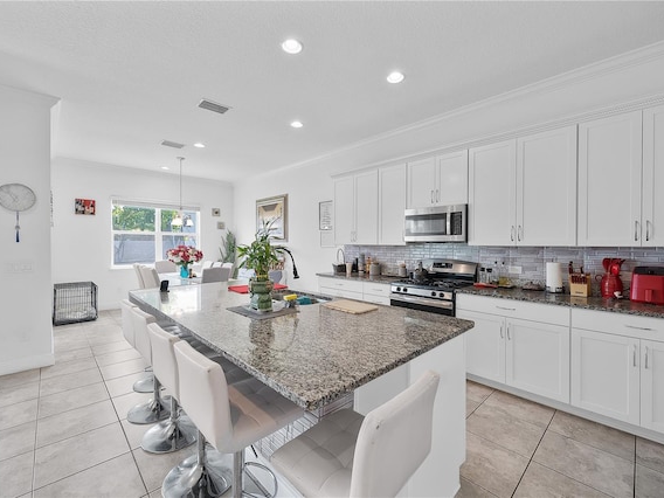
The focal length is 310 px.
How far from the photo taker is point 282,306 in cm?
205

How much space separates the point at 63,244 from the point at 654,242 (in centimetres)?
764

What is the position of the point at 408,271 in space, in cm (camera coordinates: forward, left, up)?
(403, -99, -29)

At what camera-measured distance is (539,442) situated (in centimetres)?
210

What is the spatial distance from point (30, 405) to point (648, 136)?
514cm

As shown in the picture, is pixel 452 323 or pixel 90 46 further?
pixel 90 46

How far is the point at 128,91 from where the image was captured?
303cm

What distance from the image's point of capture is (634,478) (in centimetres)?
178

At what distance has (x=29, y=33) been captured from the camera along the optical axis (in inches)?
86.6

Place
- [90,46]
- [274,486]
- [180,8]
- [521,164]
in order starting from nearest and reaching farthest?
[274,486]
[180,8]
[90,46]
[521,164]

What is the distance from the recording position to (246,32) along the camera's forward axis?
2183 mm

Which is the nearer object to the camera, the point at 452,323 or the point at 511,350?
the point at 452,323

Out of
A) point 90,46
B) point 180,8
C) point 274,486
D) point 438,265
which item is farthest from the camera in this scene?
point 438,265

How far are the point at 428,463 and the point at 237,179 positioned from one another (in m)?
6.87

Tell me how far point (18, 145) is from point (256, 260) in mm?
3196

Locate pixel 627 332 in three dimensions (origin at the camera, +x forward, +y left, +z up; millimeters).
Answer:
(2100, -1978, -560)

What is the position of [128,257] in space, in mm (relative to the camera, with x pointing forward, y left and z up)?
(6179, 4051, -173)

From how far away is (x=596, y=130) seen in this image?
243 cm

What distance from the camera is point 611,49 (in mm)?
2397

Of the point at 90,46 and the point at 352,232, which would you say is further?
the point at 352,232

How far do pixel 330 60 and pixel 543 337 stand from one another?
2.78 meters

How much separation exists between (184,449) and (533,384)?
8.68 feet

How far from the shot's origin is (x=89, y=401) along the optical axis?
8.55 feet
